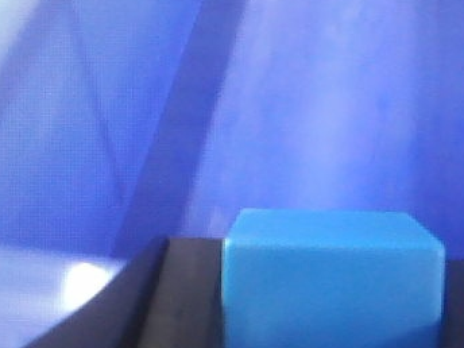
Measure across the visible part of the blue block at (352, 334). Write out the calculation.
Real size ~ 3.1 cm
Edge pixels: (226, 333), (436, 336)
Apparent size = sqrt((436 - 226)**2 + (336 - 333)**2) = 210 px
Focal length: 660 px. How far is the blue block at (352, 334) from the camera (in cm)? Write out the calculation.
Depth = focal length * real size / apparent size = 660 * 3.1 / 210 = 9.7 cm
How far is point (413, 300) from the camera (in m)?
0.10
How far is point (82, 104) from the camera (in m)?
0.30
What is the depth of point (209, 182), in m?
0.41
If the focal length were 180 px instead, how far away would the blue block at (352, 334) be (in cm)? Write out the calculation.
Depth = focal length * real size / apparent size = 180 * 3.1 / 210 = 2.7 cm
